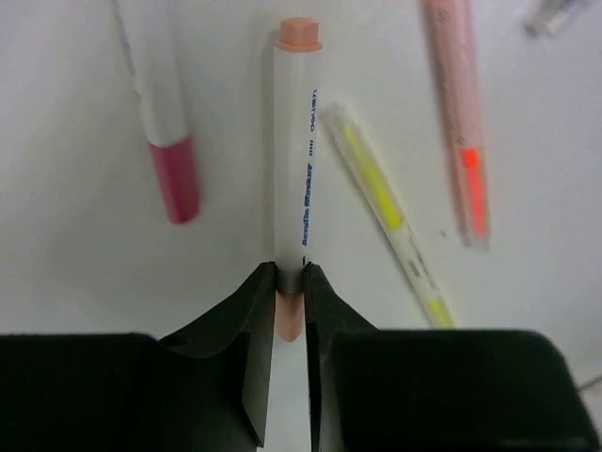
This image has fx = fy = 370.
* **distance the yellow pen seen at <356, 153> to the white marker seen at <297, 52> (cm):** 4.4
* **the white marker seen at <297, 52> width (cm):** 1.2
* **the white marker seen at <297, 52> tip-to-tip length (cm):** 9.5
